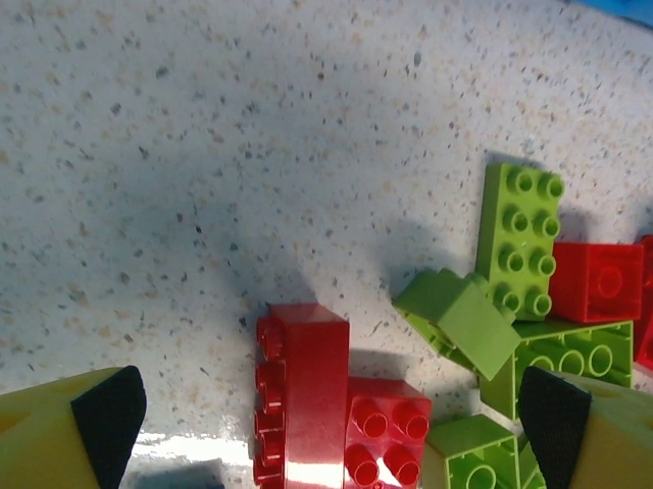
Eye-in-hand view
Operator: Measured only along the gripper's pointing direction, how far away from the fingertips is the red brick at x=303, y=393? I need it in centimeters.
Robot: 1.8
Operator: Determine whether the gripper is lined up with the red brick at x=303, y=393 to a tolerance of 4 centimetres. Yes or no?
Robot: Yes.
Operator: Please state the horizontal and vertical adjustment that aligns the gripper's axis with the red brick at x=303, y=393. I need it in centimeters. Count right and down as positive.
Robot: -0.8, 2.1
